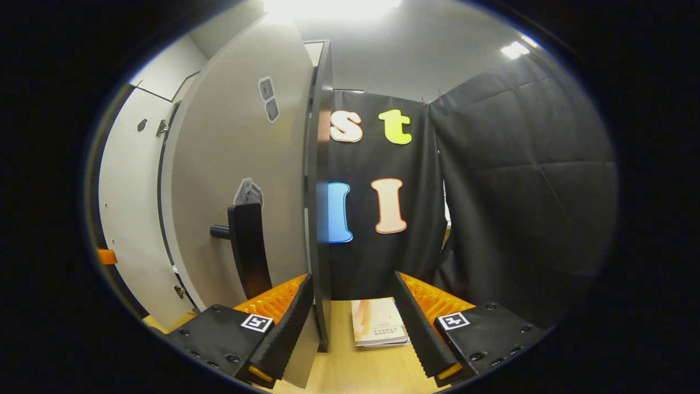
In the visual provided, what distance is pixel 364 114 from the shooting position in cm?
91.8

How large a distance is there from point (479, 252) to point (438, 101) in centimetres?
96.3

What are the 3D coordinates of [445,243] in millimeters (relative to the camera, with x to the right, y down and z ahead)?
(542, 297, 869)

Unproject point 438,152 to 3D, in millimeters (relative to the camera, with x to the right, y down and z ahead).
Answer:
(507, -290, 895)

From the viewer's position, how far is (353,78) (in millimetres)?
999

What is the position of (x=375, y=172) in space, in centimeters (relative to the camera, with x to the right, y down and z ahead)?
(12.9, -14.3, 88.3)

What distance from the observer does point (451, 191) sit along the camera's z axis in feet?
2.627

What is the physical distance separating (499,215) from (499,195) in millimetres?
81

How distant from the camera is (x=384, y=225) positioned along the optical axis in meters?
0.863

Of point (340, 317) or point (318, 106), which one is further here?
point (340, 317)

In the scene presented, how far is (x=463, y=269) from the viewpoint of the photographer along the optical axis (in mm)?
646

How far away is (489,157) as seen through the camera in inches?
20.12

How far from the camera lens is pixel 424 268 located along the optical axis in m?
0.865

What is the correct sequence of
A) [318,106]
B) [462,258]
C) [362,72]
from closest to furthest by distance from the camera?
[318,106] → [462,258] → [362,72]

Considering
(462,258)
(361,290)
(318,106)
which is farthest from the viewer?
(361,290)

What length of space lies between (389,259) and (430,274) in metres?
0.302

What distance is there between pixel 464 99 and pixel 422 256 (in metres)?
0.967

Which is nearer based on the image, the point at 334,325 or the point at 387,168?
the point at 334,325

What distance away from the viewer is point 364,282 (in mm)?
833

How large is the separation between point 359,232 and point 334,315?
0.477 metres

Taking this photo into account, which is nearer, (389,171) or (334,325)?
(334,325)

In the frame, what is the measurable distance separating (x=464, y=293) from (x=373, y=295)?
49.2 centimetres

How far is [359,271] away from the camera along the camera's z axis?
83.3cm
